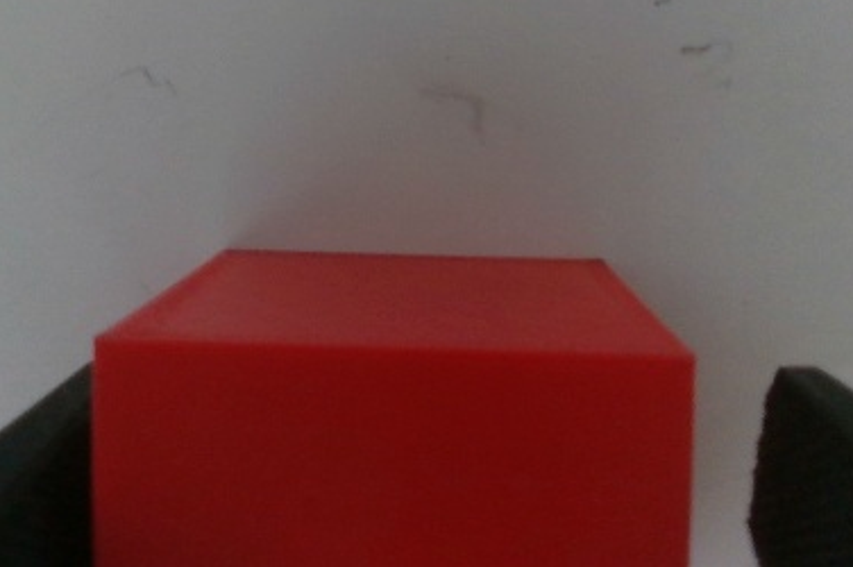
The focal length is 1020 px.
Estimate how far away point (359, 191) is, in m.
0.143
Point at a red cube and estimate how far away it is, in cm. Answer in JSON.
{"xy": [377, 413], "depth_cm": 9.3}
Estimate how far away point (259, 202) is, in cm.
14.2
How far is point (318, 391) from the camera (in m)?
0.093
